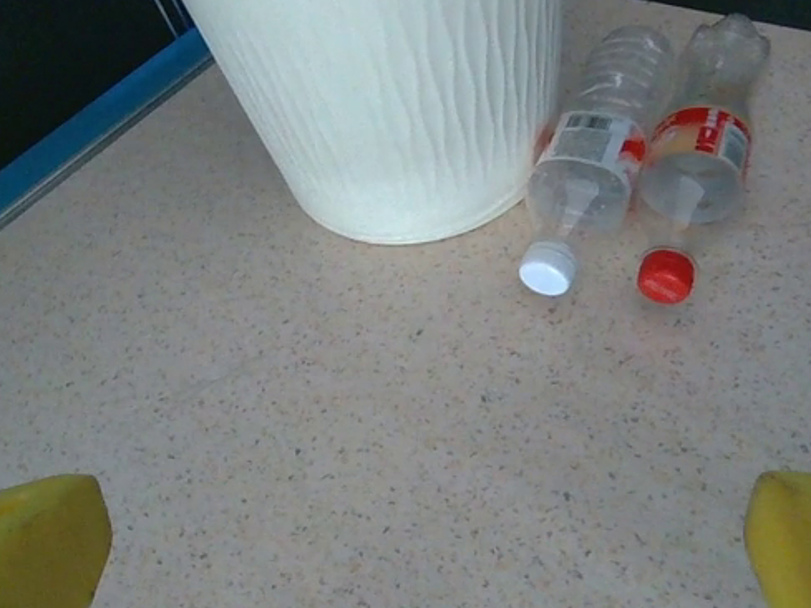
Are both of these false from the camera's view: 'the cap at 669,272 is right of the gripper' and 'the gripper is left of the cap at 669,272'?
no
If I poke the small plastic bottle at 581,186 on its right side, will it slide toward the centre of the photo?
yes
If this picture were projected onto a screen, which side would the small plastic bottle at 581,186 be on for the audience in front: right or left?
right
